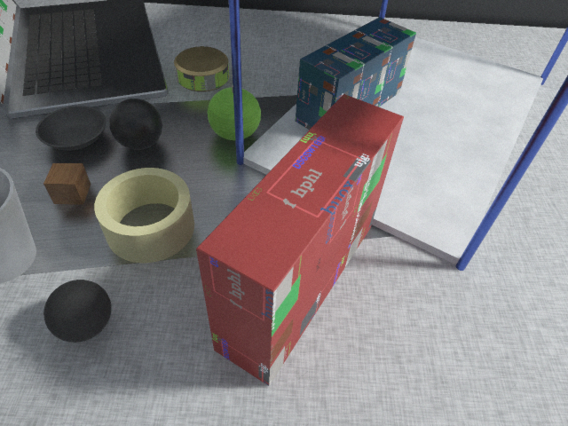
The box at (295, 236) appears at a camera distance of 306 millimeters.
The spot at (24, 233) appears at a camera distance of 445 millimeters.
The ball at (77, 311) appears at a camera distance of 384 millimeters.
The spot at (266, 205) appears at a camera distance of 324 millimeters.
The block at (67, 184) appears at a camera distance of 505 millimeters.
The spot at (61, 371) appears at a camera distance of 400 millimeters.
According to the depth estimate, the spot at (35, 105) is 636 millimeters from the camera.
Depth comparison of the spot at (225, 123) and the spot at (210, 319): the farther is the spot at (225, 123).
